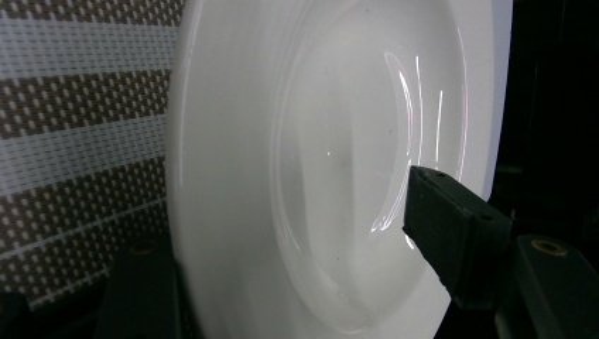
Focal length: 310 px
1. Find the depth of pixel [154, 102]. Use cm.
8.2 cm
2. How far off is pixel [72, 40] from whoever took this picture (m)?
0.068 m
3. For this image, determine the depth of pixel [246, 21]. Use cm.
6.2 cm
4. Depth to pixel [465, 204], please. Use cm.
7.7 cm
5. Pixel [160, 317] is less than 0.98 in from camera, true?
no
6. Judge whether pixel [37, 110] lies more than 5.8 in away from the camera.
no
